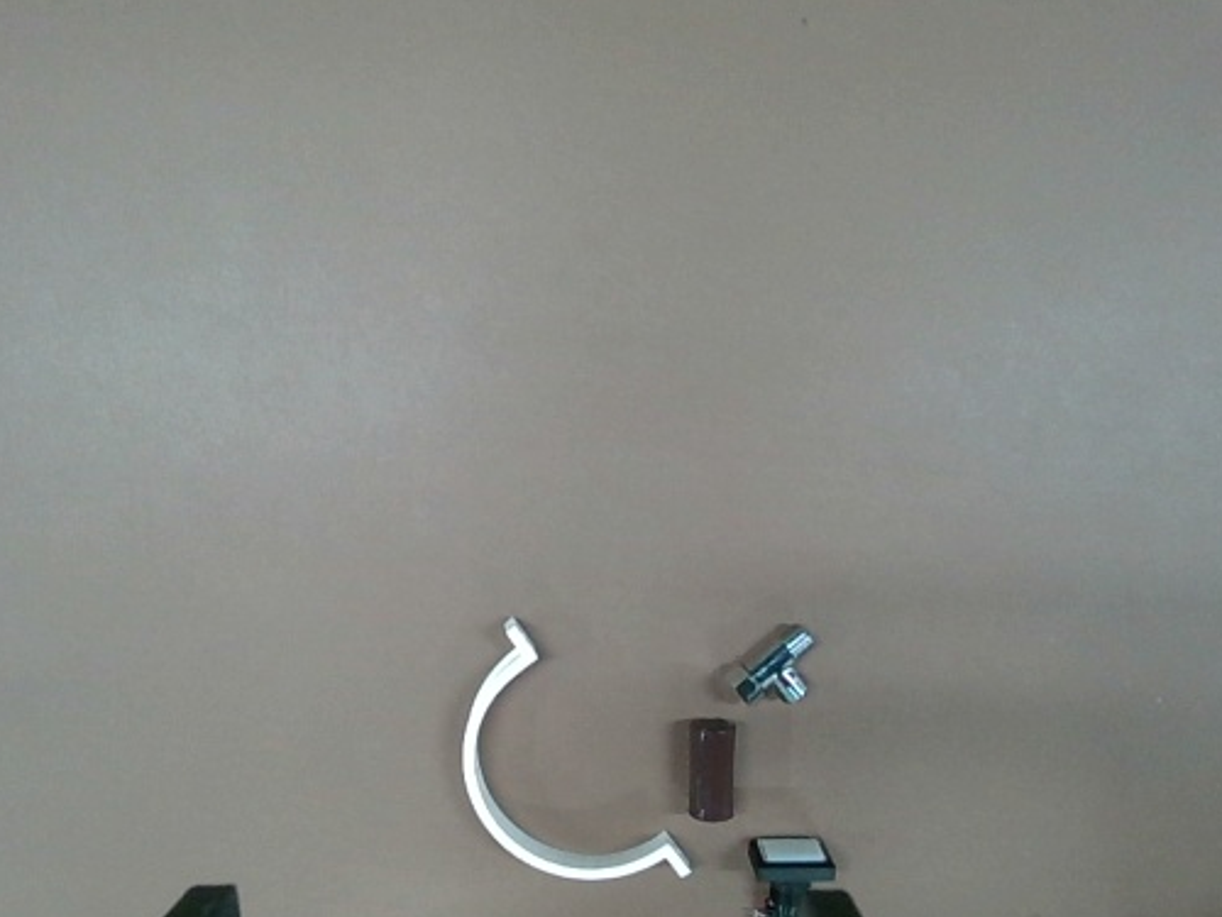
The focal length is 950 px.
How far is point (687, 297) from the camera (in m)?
0.582
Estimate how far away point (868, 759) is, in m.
0.626
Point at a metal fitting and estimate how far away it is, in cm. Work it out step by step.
Location: (763, 671)
Endpoints: (744, 700), (813, 645)
Size in the image = √((813 − 744)² + (700 − 645)²) = 88 px
Real size ≈ 5.6 cm
Distance from the camera = focal length × real size / size in the image = 950 × 5.6 / 88 = 60.5 cm
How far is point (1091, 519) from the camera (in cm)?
60.8
